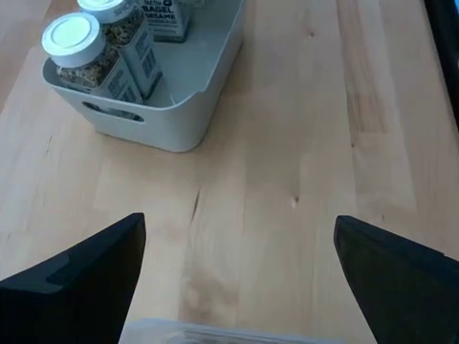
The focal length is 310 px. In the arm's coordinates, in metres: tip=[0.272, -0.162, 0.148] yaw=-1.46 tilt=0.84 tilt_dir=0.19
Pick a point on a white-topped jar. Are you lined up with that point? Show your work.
White-topped jar: at (92, 71)
Spot straight below the gripper: (233, 290)
Gap right in the image ≈ -0.103 m
Gap up in the image ≈ 0.148 m
Image right, in the arm's axes = (cos(yaw), sin(yaw)) = (cos(-1.46), sin(-1.46)) = (0.111, -0.994)
Image up, in the arm's axes = (-sin(yaw), cos(yaw)) = (0.994, 0.111)
Move = gap right × image right + gap up × image up = -0.103 × (0.111, -0.994) + 0.148 × (0.994, 0.111) = (0.136, 0.119) m
Target = tip + move = (0.272, -0.162) + (0.136, 0.119) = (0.408, -0.043) m
Distance to move = √(0.136² + 0.119²) = 0.181 m
Lined up (within 0.02 m)? 0.181 ≥ 0.02, so no
